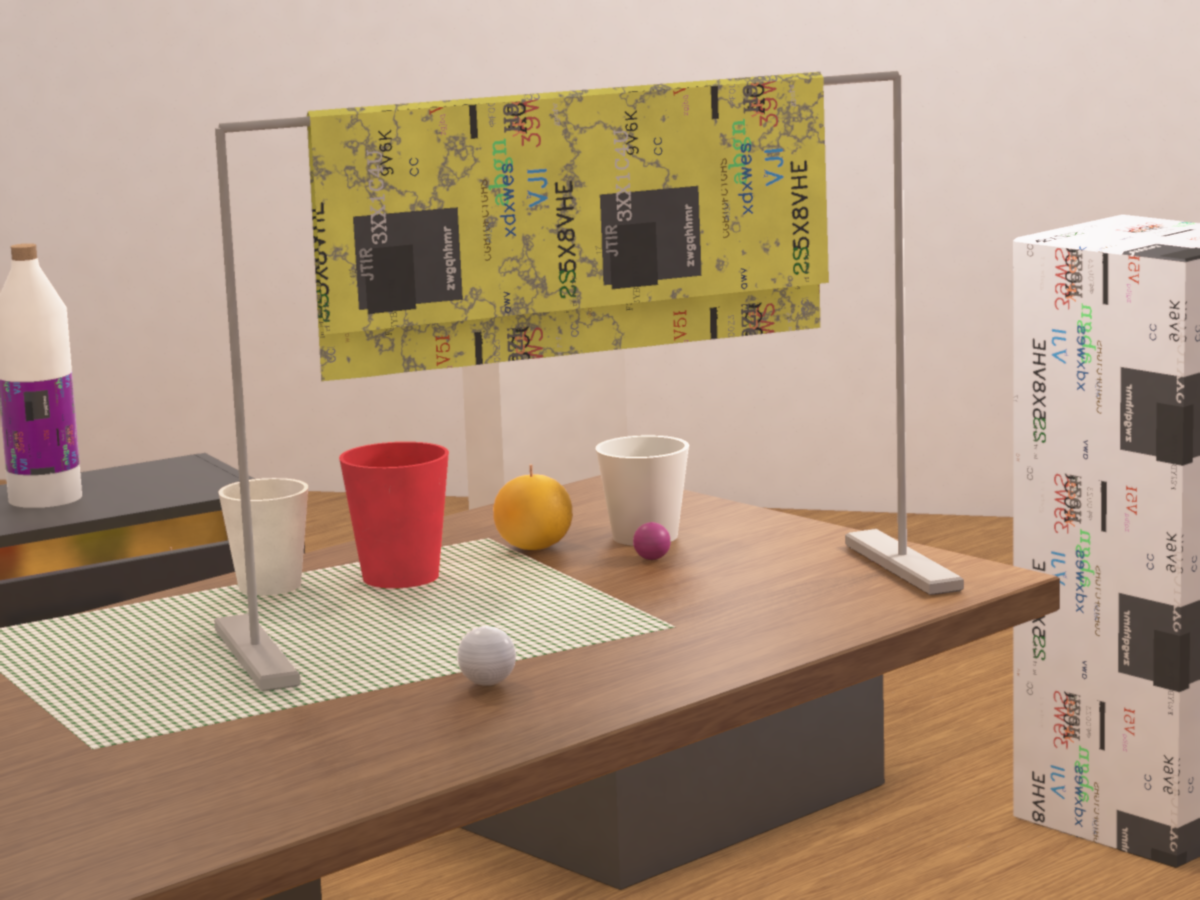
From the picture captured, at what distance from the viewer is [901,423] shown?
223.3 centimetres

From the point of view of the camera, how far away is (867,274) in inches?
216.02

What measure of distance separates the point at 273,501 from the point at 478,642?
307 millimetres

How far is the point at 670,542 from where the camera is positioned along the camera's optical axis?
2.31 m

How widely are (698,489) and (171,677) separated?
3669 millimetres

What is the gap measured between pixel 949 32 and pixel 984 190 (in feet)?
1.02

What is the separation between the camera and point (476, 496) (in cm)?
476.9

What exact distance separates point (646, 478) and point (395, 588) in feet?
0.77

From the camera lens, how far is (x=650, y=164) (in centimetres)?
211.0

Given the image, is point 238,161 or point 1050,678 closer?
point 1050,678

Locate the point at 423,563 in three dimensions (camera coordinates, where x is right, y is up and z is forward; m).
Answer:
(-0.144, -0.092, 2.263)

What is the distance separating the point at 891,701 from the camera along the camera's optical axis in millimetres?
4479

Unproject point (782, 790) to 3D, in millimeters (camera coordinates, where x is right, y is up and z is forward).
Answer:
(260, -485, 3960)

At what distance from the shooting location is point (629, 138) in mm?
2100

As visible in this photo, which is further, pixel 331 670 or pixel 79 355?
pixel 79 355

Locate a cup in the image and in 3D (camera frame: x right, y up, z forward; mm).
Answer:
(397, 510), at (-163, -49, 2238)

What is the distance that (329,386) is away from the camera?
585.8 cm

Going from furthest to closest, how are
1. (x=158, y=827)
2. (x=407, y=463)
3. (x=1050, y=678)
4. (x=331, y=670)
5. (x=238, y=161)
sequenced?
(x=238, y=161)
(x=1050, y=678)
(x=407, y=463)
(x=331, y=670)
(x=158, y=827)
